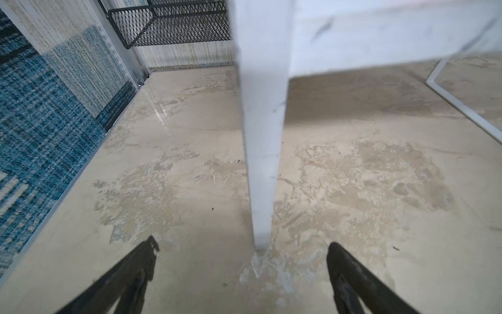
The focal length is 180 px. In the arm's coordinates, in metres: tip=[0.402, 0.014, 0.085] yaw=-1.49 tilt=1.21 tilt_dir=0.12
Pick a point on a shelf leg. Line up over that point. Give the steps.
Shelf leg: pixel (260, 136)
Spot straight below the gripper: (248, 278)
Gap right in the picture ≈ 0.014 m
Gap up in the picture ≈ 0.015 m
Picture right, in the arm's axes = (cos(yaw), sin(yaw)) = (cos(-1.49), sin(-1.49)) = (0.081, -0.997)
Picture up, in the arm's axes = (-sin(yaw), cos(yaw)) = (0.997, 0.081)
Move = gap right × picture right + gap up × picture up = 0.014 × (0.081, -0.997) + 0.015 × (0.997, 0.081) = (0.016, -0.013) m
Goal = tip + move = (0.402, 0.014) + (0.016, -0.013) = (0.418, 0.001) m
Distance to move = √(0.016² + (-0.013)²) = 0.021 m
Already lined up (within 0.02 m)? 0.021 ≥ 0.02, so no
